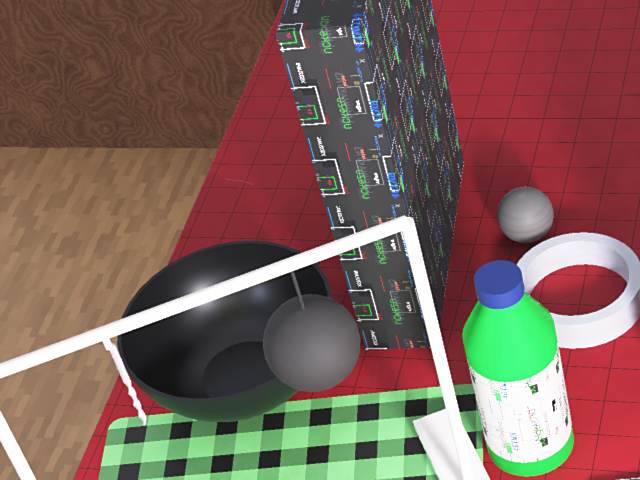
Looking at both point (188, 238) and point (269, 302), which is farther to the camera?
point (188, 238)

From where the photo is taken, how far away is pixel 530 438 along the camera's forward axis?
1.087m

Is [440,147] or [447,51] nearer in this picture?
[440,147]

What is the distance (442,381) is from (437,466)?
123 mm

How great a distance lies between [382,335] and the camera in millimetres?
1216

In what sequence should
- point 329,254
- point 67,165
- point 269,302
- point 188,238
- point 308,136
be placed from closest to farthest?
point 329,254 → point 308,136 → point 269,302 → point 188,238 → point 67,165

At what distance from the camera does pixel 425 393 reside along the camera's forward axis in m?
1.186

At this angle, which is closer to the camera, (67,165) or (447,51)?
(447,51)

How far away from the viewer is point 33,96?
2583mm

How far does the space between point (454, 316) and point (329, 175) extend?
0.184 metres

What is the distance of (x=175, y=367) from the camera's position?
4.067 feet

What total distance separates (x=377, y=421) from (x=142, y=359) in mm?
181

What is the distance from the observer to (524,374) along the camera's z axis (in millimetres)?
1046

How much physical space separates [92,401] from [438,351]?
129.3cm

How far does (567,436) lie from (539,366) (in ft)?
0.276

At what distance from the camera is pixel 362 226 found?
1.141m

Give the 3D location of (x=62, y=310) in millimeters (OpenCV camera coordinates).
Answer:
(-367, 100, 2372)

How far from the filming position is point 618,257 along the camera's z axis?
1.217m

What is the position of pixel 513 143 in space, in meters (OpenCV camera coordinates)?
(0.159, -0.079, 1.364)

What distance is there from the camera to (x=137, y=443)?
47.63 inches

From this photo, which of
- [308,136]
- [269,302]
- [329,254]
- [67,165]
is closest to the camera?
[329,254]

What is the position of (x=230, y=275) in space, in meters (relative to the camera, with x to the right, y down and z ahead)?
(-0.068, 0.027, 1.262)

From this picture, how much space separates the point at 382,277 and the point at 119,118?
1.456 meters
